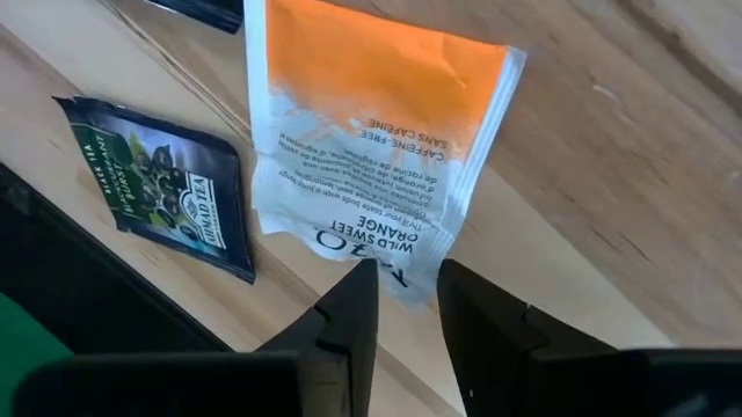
If a divider is placed between the white-and-orange sachet at pixel <371, 127> and the dark green sachet at pixel <175, 191>, on which side of it in the image does the dark green sachet at pixel <175, 191> end up, left or right?
[A] right
[B] left
B
If a robot used the dark green sachet at pixel <175, 191>'s position as its estimate of where the white-and-orange sachet at pixel <371, 127> is, which way would that estimate be off in the image, left or right?
[A] right
[B] left
B
If the photo is revealed on screen with a downward wipe, which of the dark green sachet at pixel <175, 191> or the white-and-orange sachet at pixel <371, 127> shows up first?
[A] the dark green sachet
[B] the white-and-orange sachet
B
With image rows numbered from the top starting at zero, is the row number of the dark green sachet at pixel <175, 191> smaller than that of the white-and-orange sachet at pixel <371, 127>?
[A] no
[B] yes
A
